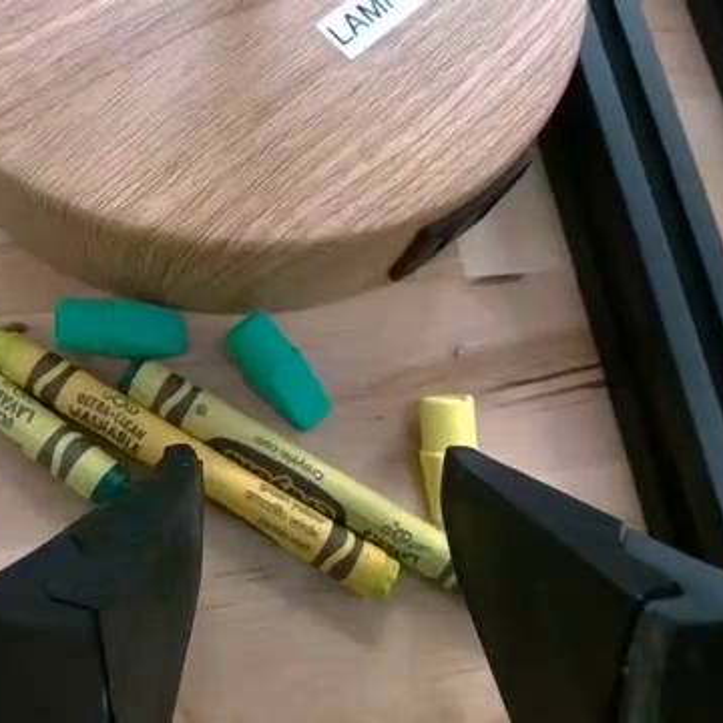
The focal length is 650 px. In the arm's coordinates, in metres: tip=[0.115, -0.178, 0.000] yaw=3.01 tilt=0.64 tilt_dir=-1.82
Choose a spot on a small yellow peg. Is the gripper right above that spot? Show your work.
Small yellow peg: at (448, 420)
Going straight down, the gripper lands at: (320, 480)
Error right in the picture ≈ 0.025 m
Error up in the picture ≈ 0.011 m
Picture right, in the arm's axes = (cos(yaw), sin(yaw)) = (cos(3.01), sin(3.01)) = (-0.991, 0.131)
Picture up, in the arm's axes = (-sin(yaw), cos(yaw)) = (-0.131, -0.991)
Move = error right × picture right + error up × picture up = 0.025 × (-0.991, 0.131) + 0.011 × (-0.131, -0.991) = (-0.026, -0.008) m
Target = tip + move = (0.115, -0.178) + (-0.026, -0.008) = (0.089, -0.186) m
Length of the move = √((-0.026)² + (-0.008)²) = 0.027 m
Lined up (within 0.02 m)? 0.027 ≥ 0.02, so no
